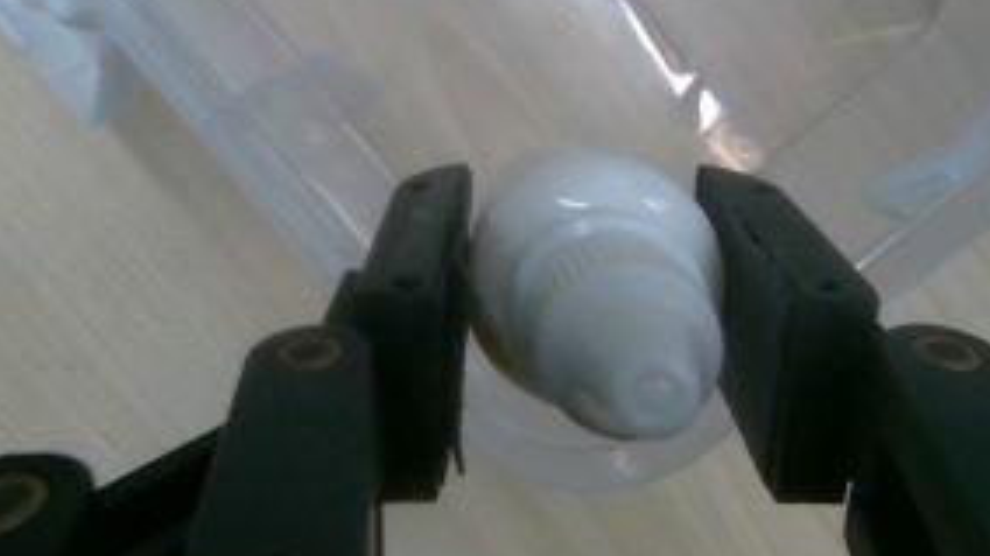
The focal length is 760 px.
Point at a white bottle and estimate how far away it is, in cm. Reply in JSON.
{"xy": [596, 264], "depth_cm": 7.8}
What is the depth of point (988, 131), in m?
0.137
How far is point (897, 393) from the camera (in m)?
0.065
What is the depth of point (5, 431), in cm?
23.5
